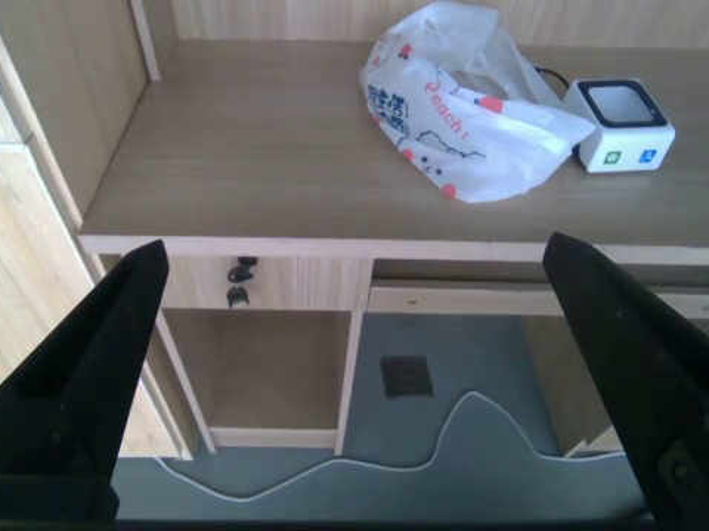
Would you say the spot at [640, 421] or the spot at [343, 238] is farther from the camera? the spot at [343, 238]
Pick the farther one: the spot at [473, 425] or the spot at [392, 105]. the spot at [473, 425]
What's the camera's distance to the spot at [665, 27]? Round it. 80 centimetres
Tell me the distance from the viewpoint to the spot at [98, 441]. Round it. 9 centimetres
